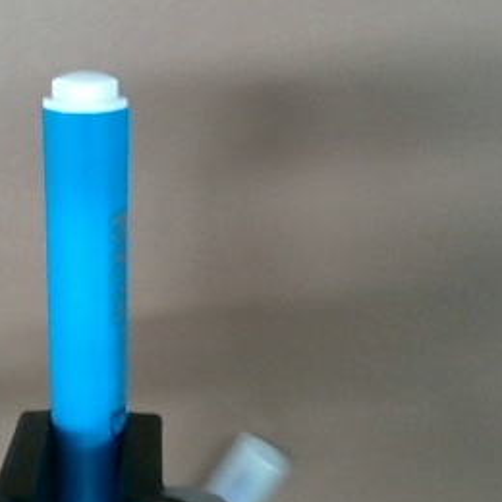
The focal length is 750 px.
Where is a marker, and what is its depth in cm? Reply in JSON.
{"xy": [85, 109], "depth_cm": 13.1}
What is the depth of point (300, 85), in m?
0.22
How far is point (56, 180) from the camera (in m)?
0.14
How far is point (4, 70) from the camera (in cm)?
22.3
